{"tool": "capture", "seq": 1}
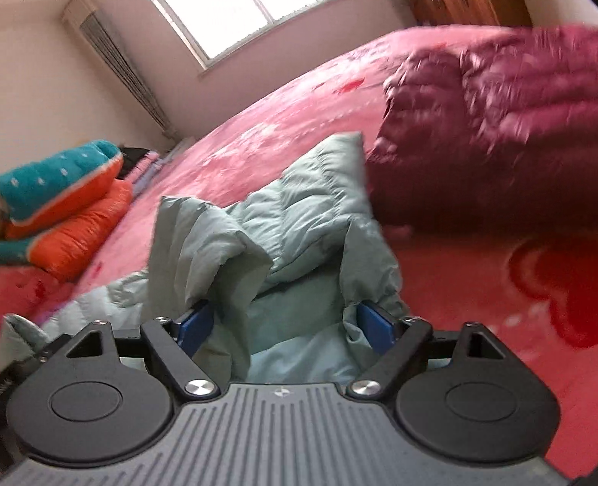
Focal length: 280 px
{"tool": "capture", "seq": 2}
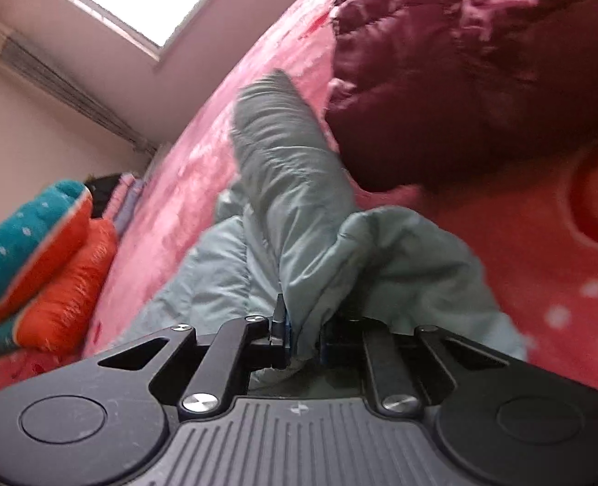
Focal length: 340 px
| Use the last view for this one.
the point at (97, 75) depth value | 6 feet |
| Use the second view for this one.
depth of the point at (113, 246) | 3 feet |
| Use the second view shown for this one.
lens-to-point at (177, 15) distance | 6 feet |
